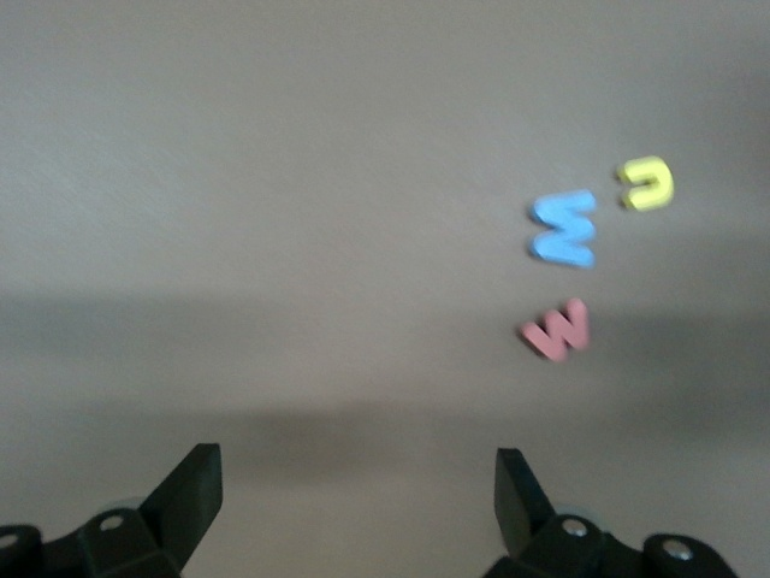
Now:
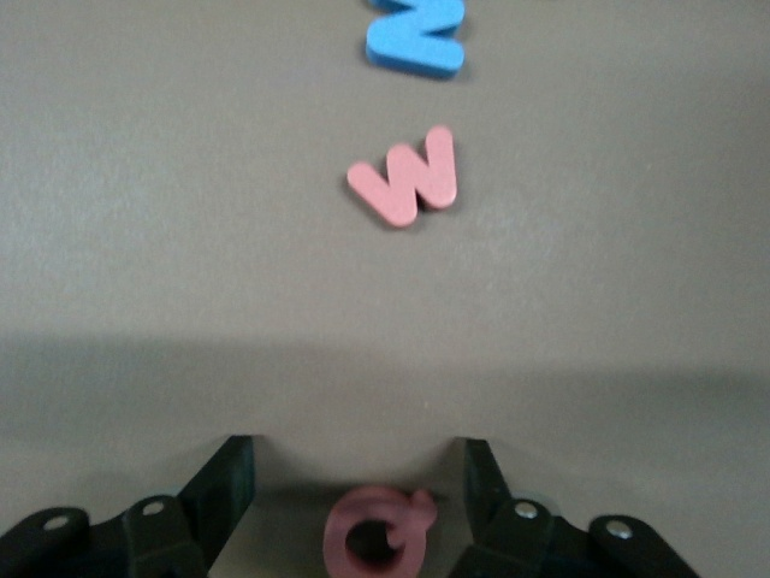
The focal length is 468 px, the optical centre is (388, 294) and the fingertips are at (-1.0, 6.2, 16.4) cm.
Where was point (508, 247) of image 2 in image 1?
[621, 375]
